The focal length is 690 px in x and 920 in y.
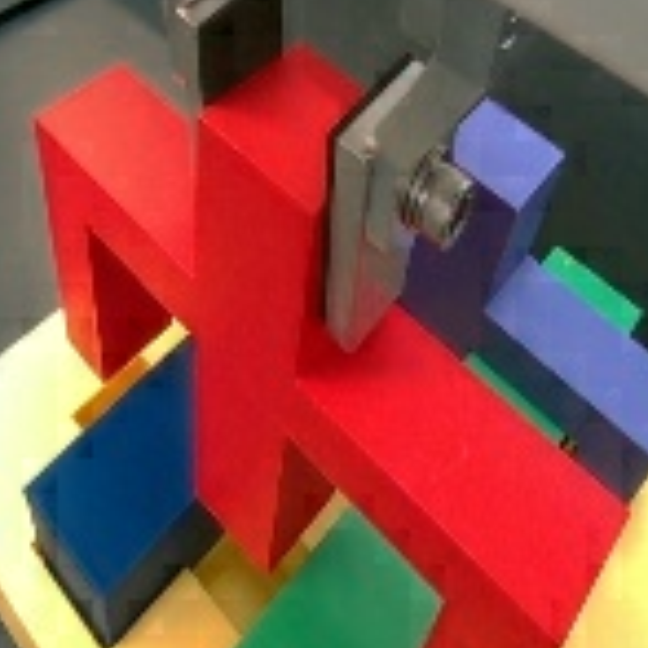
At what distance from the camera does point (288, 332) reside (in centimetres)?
13.7

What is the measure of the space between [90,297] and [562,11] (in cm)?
15.7

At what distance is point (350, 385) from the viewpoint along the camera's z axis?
0.143m

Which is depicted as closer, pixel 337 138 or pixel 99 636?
pixel 337 138

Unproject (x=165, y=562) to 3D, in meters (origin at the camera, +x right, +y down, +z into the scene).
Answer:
(-0.049, 0.055, 0.206)

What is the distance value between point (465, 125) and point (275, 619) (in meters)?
0.135

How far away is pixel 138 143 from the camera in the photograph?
175 mm

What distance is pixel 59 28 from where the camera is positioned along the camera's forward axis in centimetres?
45.8

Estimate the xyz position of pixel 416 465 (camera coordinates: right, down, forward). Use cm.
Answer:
(1.8, 2.1, 13.5)

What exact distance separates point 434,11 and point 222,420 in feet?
0.298

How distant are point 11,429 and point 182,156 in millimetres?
114

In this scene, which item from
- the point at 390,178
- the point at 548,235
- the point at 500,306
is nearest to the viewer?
the point at 390,178

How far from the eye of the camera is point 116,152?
17.2 cm

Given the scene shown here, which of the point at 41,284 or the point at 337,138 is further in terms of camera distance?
the point at 41,284

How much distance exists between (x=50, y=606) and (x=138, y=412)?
53 millimetres

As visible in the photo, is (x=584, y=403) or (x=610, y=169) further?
(x=610, y=169)

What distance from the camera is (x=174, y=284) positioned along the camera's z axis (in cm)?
15.9

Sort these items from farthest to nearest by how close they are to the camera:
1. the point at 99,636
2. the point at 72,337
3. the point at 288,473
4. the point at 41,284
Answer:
the point at 41,284 > the point at 72,337 > the point at 99,636 > the point at 288,473

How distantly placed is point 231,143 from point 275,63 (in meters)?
0.022

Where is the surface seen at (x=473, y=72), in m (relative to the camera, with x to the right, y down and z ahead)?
(0.023, -0.029, 0.110)

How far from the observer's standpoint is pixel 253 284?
13.8 cm

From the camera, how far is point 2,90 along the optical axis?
1.369ft

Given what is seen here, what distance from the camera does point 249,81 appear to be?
137 millimetres
